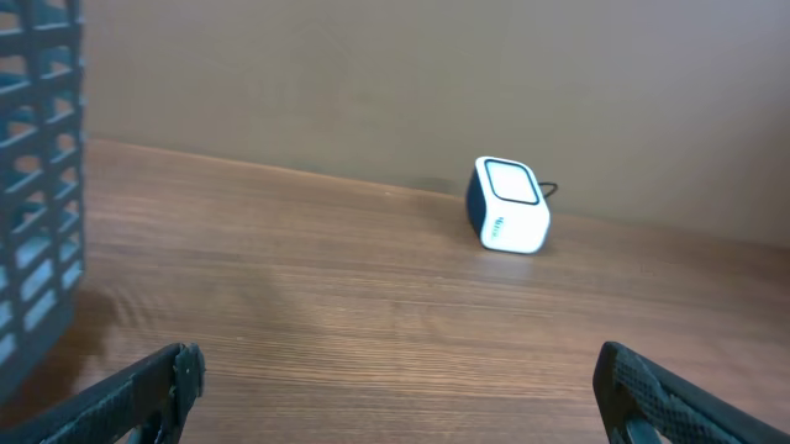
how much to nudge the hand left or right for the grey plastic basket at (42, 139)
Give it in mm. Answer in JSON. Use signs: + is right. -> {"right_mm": -178}
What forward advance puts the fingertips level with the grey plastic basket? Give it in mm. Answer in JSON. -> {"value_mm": 127}
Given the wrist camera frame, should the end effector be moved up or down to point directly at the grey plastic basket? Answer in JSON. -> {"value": "up"}
